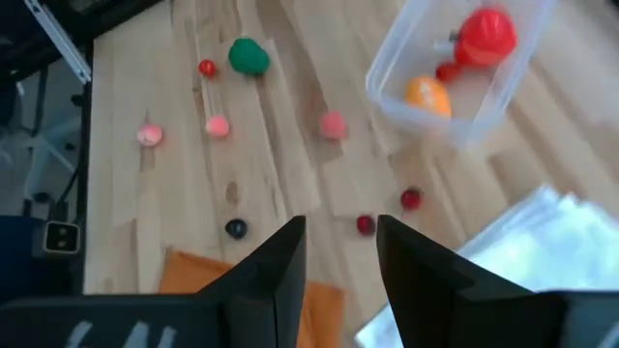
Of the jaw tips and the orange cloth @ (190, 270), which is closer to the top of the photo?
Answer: the jaw tips
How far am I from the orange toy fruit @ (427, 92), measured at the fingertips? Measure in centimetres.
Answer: 26 centimeters
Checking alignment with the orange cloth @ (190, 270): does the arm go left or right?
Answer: left
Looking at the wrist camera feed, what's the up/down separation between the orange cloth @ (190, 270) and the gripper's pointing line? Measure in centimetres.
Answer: 19 centimeters down
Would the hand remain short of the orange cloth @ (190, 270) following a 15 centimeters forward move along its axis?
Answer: yes
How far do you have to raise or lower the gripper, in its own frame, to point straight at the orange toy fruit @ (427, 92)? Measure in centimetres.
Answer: 2 centimeters up
